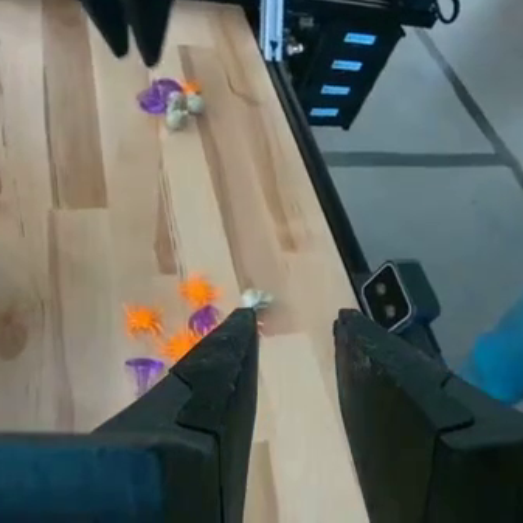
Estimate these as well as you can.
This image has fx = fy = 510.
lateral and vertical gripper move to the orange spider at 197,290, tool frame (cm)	left by 5.2, down by 10.0
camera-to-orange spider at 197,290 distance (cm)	36.9
